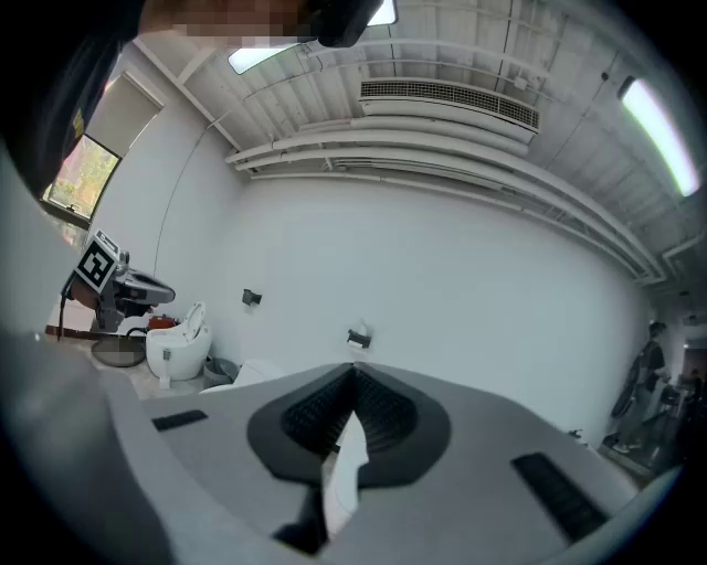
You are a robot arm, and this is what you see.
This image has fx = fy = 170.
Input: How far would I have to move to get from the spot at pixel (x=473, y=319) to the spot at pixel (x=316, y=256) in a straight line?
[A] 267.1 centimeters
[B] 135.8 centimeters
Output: [B] 135.8 centimeters
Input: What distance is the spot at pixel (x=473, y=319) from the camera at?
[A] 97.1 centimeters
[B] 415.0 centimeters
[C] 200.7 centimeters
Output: [A] 97.1 centimeters
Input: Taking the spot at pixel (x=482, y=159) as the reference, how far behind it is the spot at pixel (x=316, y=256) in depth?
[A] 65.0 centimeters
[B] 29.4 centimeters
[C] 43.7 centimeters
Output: [A] 65.0 centimeters
